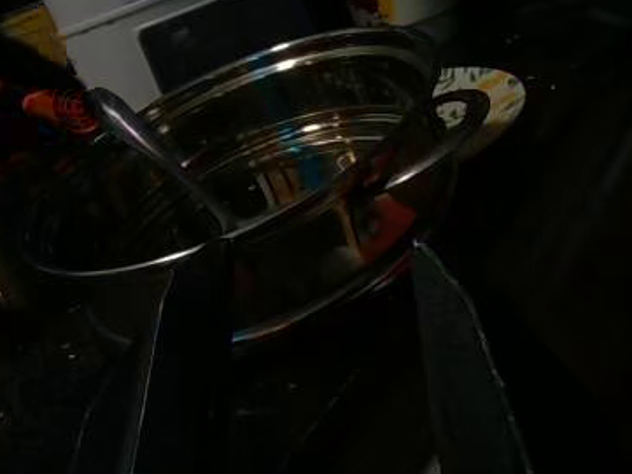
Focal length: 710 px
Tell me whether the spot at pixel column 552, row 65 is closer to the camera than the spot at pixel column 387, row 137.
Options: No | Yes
No
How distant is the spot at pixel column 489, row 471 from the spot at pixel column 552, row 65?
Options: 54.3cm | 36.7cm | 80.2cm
36.7cm
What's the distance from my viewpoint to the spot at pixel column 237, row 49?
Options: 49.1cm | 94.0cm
49.1cm
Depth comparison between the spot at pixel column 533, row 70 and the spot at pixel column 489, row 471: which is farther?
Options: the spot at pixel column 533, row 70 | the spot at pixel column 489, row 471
the spot at pixel column 533, row 70
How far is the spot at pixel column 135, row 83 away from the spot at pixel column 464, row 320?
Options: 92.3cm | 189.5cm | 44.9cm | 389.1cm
44.9cm
